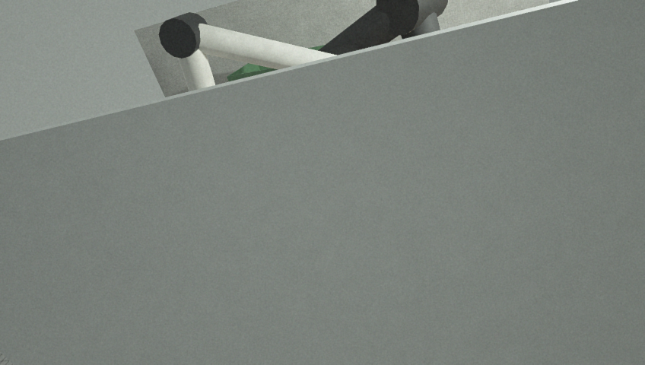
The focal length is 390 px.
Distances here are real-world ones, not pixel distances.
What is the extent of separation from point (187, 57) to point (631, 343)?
3.082ft

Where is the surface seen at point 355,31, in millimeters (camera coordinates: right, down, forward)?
(68, -310, 804)

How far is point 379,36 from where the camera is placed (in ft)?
2.597

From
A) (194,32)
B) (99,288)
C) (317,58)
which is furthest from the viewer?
(99,288)

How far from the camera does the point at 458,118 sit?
531 mm

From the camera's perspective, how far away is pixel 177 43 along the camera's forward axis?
0.621 m

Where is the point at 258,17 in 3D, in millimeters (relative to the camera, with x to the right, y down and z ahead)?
(-253, -660, 1562)

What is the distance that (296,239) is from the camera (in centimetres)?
66.4

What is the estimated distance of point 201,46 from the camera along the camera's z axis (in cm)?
63.7

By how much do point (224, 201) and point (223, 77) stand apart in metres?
1.203

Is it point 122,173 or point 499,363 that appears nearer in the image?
point 122,173

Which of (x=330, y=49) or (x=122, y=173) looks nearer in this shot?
(x=122, y=173)

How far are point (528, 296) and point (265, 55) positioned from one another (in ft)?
2.022

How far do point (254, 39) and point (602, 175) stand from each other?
1.868 feet

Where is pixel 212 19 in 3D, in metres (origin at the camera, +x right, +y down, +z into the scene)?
(-0.444, -0.659, 1.582)

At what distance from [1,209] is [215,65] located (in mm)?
1138

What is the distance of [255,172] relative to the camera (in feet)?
1.976

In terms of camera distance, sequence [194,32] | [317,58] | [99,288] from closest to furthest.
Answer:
[194,32]
[317,58]
[99,288]

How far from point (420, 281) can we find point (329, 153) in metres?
0.294

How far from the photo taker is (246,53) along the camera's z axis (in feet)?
2.152

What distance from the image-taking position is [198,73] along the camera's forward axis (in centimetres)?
65.6

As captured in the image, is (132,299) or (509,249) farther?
(132,299)

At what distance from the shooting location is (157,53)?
1.673 meters
